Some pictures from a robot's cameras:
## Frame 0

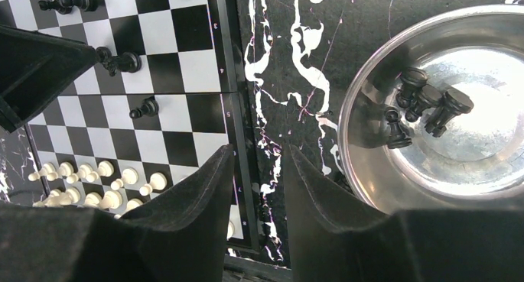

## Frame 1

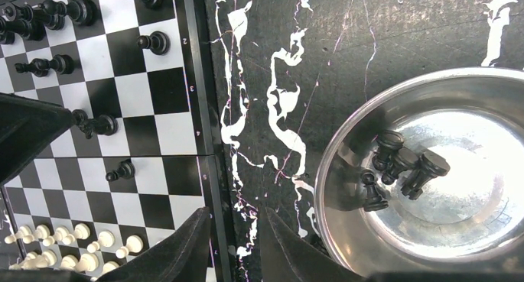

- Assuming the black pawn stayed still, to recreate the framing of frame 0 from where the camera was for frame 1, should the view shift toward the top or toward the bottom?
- Toward the bottom.
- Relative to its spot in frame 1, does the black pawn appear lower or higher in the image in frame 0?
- Higher.
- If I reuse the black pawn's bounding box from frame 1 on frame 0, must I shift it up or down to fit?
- Up.
